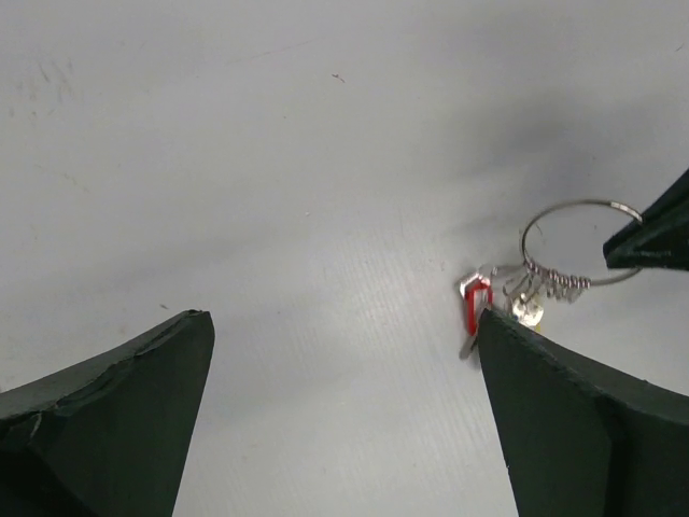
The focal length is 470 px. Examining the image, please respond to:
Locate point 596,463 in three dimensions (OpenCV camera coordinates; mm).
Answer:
(42, 34, 77)

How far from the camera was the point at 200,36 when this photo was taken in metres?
0.388

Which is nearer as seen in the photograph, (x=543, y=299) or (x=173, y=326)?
(x=173, y=326)

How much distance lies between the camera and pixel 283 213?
1.254ft

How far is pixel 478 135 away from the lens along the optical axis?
1.313 ft

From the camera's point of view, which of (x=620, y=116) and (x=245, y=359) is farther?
(x=620, y=116)

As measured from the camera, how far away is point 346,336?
37.9cm

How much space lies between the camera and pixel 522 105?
1.330ft

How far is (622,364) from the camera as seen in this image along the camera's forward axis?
1.296 feet

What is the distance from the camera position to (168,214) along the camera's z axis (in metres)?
0.375

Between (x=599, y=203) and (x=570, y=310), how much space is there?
3.86 inches

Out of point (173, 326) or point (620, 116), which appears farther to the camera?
point (620, 116)

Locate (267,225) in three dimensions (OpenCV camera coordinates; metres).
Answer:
(-0.062, -0.027, 0.380)

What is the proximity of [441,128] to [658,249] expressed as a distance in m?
0.190

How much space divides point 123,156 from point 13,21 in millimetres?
142

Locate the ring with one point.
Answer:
[579, 243]

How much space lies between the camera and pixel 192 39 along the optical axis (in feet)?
1.269

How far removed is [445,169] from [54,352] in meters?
0.345
